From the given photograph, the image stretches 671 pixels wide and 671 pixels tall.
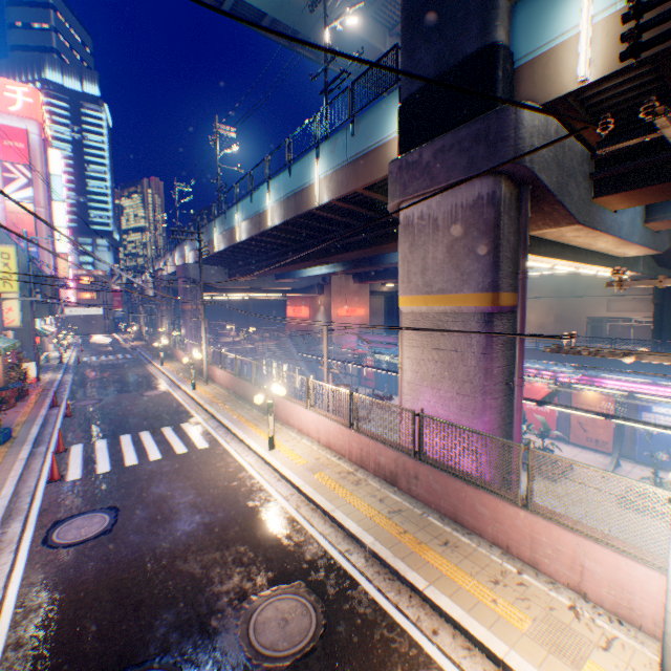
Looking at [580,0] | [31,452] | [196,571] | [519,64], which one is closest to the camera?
[196,571]

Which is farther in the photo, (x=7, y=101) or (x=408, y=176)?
(x=7, y=101)

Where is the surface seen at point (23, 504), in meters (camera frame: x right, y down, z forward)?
(-8.05, 4.37, 8.66)

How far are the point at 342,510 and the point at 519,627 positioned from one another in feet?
12.9

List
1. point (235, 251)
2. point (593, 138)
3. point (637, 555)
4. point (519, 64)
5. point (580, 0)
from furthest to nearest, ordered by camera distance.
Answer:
point (235, 251)
point (593, 138)
point (519, 64)
point (580, 0)
point (637, 555)

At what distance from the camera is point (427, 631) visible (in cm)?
517

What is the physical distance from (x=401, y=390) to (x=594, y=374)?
1434 centimetres

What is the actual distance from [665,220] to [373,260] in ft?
52.2

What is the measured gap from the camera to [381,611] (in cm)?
553

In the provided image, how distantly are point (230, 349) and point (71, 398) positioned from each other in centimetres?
2217

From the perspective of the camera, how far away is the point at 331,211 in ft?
54.6

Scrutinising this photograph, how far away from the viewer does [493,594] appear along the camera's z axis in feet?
18.3

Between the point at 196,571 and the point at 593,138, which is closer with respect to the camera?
the point at 196,571

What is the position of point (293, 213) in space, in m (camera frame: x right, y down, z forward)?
(-2.15, -6.18, 16.98)

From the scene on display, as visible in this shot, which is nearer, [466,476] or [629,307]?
[466,476]

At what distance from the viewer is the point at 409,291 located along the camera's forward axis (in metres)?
10.1

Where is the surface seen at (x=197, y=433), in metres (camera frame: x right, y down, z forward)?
(-5.54, 3.94, 13.48)

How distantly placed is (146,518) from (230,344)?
3593cm

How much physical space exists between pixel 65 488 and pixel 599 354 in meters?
12.9

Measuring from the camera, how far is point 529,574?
598cm

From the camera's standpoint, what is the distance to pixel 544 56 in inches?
296

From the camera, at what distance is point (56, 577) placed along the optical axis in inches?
249

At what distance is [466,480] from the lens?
7.08 meters
